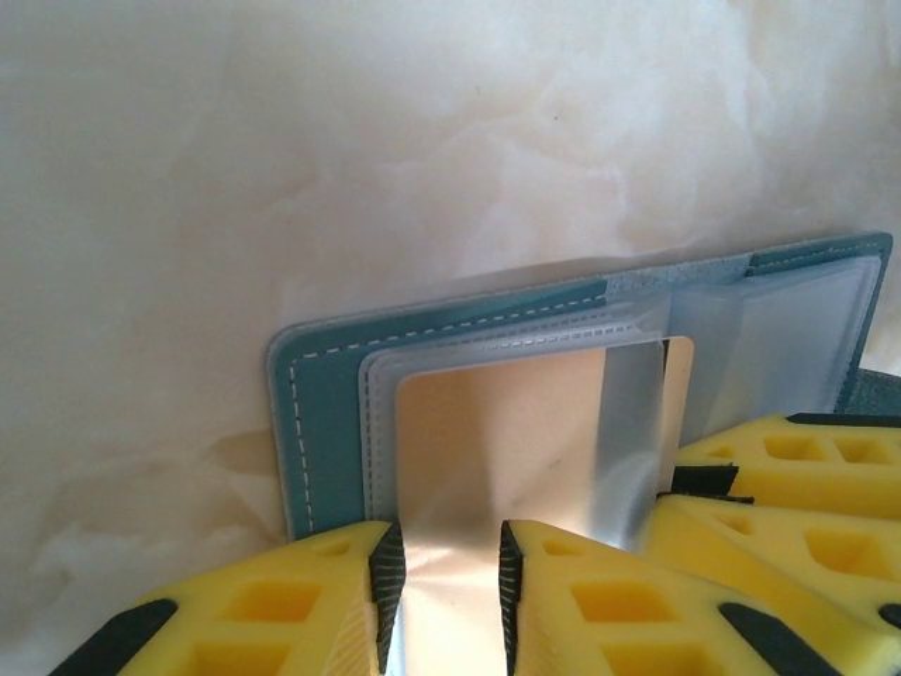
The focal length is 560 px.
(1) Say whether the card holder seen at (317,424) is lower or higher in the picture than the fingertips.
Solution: The card holder seen at (317,424) is higher in the picture.
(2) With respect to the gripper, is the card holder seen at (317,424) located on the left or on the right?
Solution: I'm going with left.
